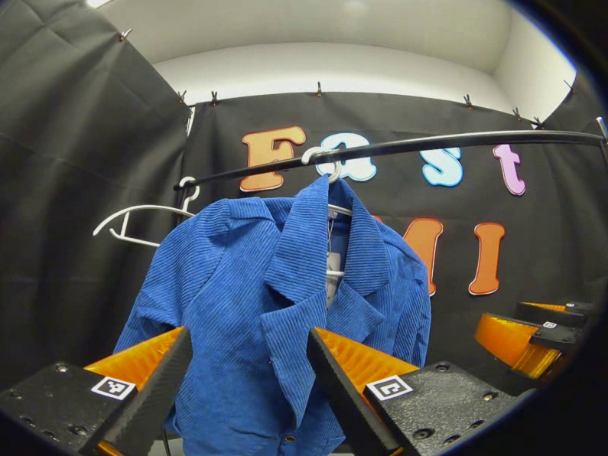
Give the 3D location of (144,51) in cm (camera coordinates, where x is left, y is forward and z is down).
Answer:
(138.3, 134.3, -190.2)

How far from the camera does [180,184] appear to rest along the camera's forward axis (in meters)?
0.51

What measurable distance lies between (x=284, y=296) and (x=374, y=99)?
3.514 feet

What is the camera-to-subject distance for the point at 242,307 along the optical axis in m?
0.25

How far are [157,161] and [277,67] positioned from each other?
1393 millimetres

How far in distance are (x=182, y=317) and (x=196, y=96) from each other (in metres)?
1.33

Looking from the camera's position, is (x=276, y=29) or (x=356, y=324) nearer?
(x=356, y=324)

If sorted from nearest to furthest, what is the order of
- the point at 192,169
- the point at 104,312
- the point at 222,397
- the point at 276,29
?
the point at 222,397, the point at 104,312, the point at 192,169, the point at 276,29

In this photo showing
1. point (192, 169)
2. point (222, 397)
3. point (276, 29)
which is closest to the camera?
point (222, 397)

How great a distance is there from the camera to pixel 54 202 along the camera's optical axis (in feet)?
1.30

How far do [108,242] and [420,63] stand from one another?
2.46 meters

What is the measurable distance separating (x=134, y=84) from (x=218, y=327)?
0.99 metres

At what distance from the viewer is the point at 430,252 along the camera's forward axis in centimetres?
78.6

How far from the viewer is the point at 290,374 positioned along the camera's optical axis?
219 mm

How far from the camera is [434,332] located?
729mm

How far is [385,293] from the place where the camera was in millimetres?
305

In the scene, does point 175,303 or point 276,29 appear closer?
point 175,303

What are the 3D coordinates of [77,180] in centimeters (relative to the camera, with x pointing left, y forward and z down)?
(65.0, 47.2, -15.1)

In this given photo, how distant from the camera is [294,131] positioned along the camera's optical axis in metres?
0.96

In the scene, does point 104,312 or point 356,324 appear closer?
point 356,324

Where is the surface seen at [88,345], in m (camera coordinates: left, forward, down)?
(0.665, 0.475, 0.471)

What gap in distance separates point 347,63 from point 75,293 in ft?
7.51

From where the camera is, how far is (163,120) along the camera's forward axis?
848 mm
